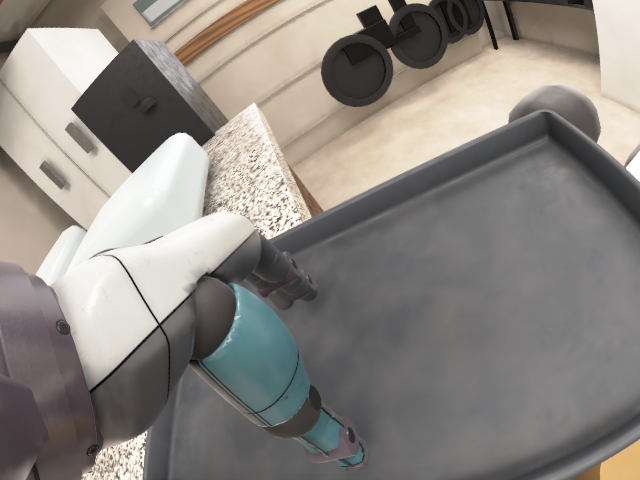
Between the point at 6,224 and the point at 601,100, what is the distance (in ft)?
11.523

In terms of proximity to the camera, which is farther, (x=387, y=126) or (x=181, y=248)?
(x=387, y=126)

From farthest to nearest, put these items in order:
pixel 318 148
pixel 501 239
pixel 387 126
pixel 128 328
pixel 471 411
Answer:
pixel 318 148 → pixel 387 126 → pixel 501 239 → pixel 471 411 → pixel 128 328

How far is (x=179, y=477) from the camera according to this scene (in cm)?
23.7

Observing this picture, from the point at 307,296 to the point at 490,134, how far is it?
24.5cm

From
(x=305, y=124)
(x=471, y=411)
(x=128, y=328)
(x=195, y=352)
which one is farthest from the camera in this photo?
(x=305, y=124)

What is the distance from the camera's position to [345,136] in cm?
249.2

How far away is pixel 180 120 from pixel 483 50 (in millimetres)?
2992

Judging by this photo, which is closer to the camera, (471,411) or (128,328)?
(128,328)

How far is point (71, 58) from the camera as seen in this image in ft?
2.897

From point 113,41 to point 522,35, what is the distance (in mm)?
3831

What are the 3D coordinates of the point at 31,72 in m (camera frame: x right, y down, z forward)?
(-1.282, -0.744, 0.721)

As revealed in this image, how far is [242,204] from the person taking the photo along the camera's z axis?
57.0cm

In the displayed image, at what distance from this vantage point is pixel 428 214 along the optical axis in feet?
0.962

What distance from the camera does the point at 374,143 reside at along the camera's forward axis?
218.3 centimetres

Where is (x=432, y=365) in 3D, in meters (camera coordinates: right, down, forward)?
(0.085, 0.095, 0.201)

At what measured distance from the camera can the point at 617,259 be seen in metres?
0.152

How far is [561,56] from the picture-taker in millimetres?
1661

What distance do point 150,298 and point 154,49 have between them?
1.432m

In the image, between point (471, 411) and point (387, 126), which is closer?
point (471, 411)

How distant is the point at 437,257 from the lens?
0.257m

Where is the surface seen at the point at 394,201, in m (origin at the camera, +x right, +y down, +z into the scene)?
(0.081, -0.042, 0.317)

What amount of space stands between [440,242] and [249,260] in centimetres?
19.6
